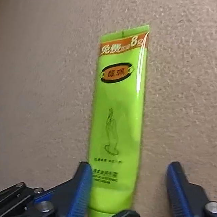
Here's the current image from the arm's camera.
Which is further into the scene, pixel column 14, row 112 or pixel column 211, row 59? pixel column 14, row 112
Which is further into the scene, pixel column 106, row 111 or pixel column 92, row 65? pixel column 92, row 65
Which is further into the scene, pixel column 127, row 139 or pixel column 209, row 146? pixel column 127, row 139
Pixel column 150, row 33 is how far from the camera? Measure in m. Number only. 0.150
